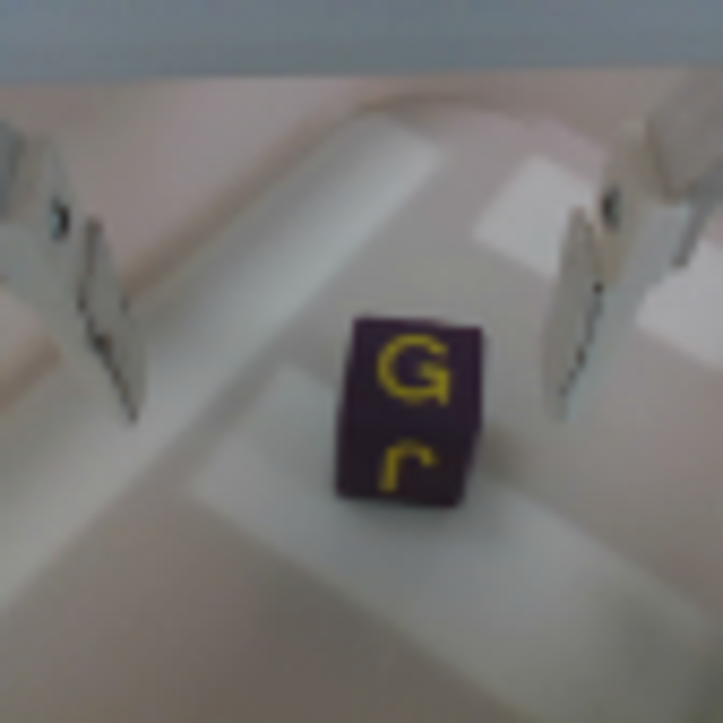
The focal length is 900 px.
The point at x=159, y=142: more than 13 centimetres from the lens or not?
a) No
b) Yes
b
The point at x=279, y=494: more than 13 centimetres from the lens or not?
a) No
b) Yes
b
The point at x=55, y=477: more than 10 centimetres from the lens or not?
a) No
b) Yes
b
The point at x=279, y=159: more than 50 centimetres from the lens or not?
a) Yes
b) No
b
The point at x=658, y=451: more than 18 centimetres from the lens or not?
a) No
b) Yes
b
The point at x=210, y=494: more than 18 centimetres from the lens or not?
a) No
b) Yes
b
